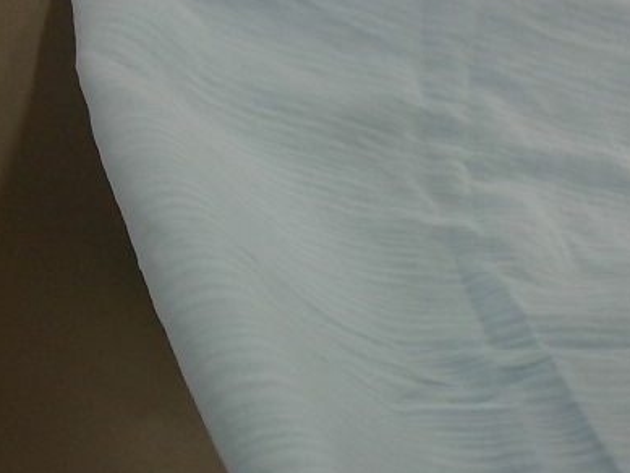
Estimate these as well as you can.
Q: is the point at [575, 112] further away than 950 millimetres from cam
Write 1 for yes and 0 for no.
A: 0
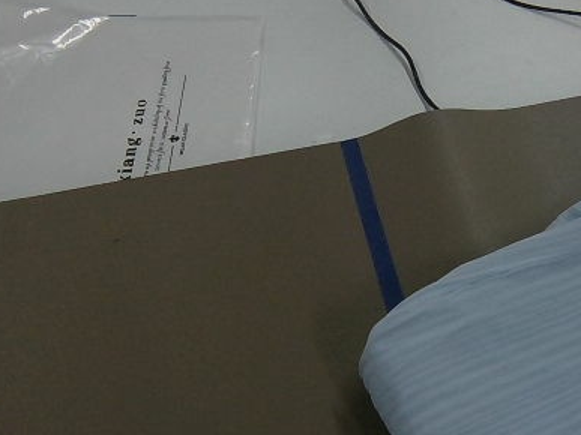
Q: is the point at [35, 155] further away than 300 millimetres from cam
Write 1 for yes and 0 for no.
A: 1
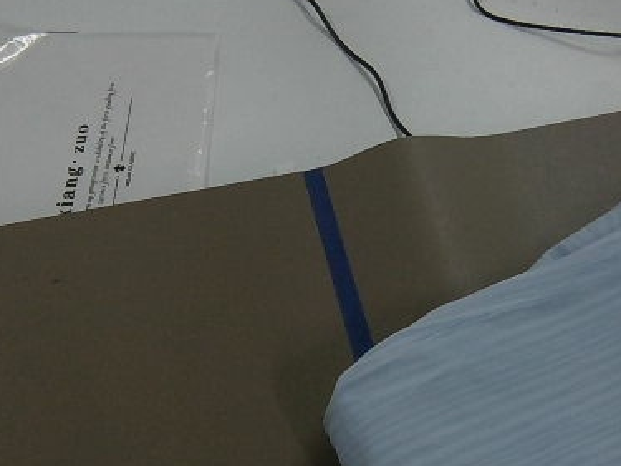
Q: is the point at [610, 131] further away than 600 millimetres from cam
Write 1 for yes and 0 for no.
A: 0
